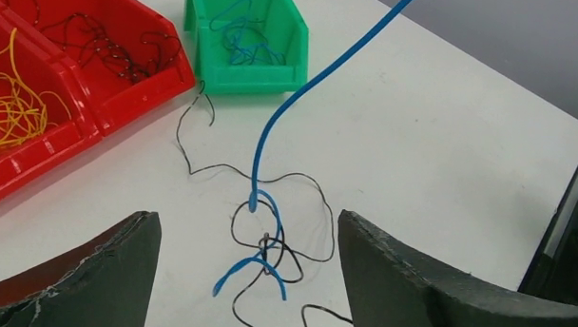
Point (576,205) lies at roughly 50 centimetres from the camera.
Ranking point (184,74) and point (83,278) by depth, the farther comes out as point (184,74).
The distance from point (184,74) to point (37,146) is 16 centimetres.
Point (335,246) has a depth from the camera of 38 centimetres.
